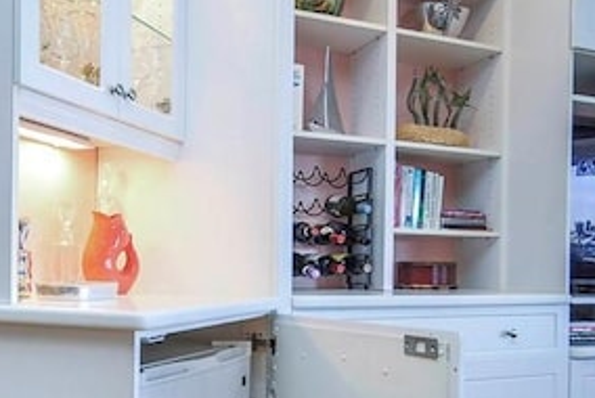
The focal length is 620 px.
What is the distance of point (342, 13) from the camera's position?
2.60 meters

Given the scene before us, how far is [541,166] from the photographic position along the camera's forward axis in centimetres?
245

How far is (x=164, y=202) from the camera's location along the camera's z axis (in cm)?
202

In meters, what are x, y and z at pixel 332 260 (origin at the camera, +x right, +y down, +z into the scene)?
(0.13, 0.24, 2.37)

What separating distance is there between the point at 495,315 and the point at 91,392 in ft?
4.74

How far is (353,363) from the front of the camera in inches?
60.1

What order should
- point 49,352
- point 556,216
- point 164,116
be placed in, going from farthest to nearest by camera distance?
point 556,216, point 164,116, point 49,352

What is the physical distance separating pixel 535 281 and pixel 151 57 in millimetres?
1616

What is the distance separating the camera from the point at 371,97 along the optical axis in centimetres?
245

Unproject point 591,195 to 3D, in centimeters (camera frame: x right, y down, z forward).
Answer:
(120, 0, 259)

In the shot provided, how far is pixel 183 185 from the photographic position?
200cm

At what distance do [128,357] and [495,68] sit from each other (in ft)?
6.64

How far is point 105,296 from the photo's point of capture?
157 cm

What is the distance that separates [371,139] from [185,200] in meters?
0.72

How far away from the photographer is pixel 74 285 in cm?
150

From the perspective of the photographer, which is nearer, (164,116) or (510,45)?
(164,116)

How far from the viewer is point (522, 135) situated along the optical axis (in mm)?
2532

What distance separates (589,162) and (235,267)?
1593 mm

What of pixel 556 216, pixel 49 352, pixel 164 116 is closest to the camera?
pixel 49 352

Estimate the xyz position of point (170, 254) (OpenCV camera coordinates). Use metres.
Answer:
(-0.41, 0.18, 1.99)

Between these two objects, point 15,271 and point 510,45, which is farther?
point 510,45

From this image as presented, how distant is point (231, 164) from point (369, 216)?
2.15 feet

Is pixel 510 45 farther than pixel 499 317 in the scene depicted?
Yes
